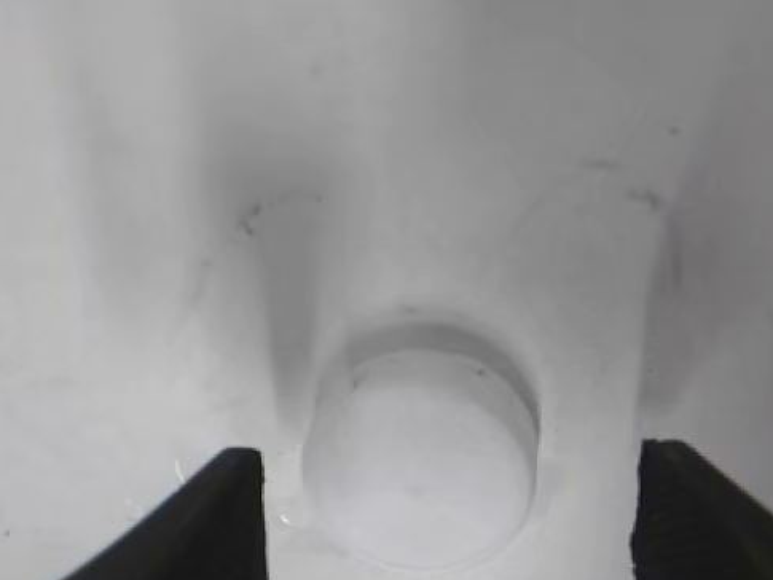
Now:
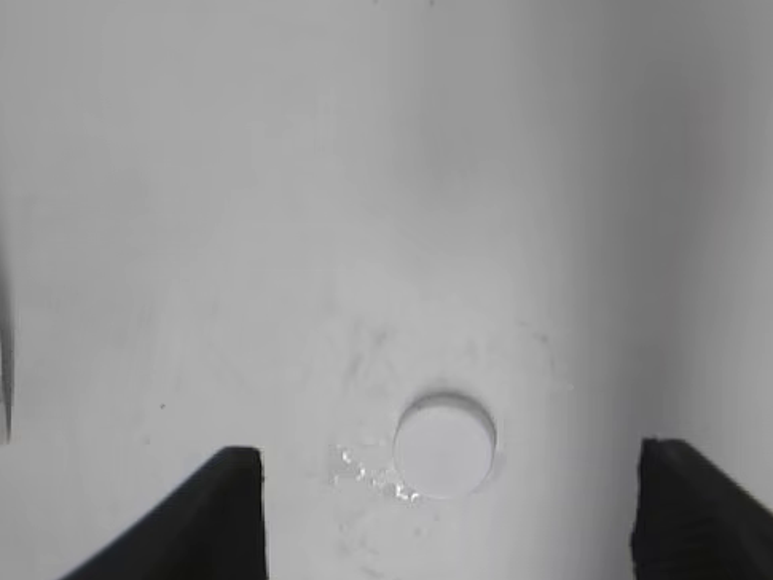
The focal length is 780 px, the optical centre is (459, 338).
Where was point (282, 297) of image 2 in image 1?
[1, 129]
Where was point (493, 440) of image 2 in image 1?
[532, 444]
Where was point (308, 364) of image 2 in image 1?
[99, 285]
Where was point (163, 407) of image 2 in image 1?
out of view
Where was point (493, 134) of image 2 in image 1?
out of view
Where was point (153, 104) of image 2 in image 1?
out of view
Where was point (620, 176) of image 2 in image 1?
out of view
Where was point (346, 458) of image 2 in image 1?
hidden
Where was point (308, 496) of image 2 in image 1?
hidden
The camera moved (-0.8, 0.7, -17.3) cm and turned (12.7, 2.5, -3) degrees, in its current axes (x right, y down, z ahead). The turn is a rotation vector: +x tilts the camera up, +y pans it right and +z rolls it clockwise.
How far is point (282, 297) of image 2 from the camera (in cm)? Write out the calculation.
In image 1: (1, 129)
Lens distortion: small
Without the rotation = (1, 129) rotated by (-12.7, -2.5, 3) degrees = (-21, 280)
Shift in x = -21 − 282 = -303 px
Pixels from centre = -21 − 459 = -480 px
Depth = (focal length × move right − pixels from centre × move ahead) ÷ shift = (780 × (-0.8) − (-480) × (-17.3)) ÷ (-303) = (-624 − 8304) ÷ (-303) = -8928 ÷ (-303) = 29.5 cm
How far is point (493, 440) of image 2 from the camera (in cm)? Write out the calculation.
In image 1: (532, 444)
Lens distortion: small
Without the rotation = (532, 444) rotated by (-12.7, -2.5, 3) degrees = (490, 631)
Shift in y = 631 − 440 = 191 px
Pixels from centre = 631 − 338 = 293 px
Depth = (focal length × move down − pixels from centre × move ahead) ÷ shift = (780 × 0.7 − 293 × (-17.3)) ÷ 191 = (546 − (-5068.9)) ÷ 191 = 5614.9 ÷ 191 = 29.4 cm
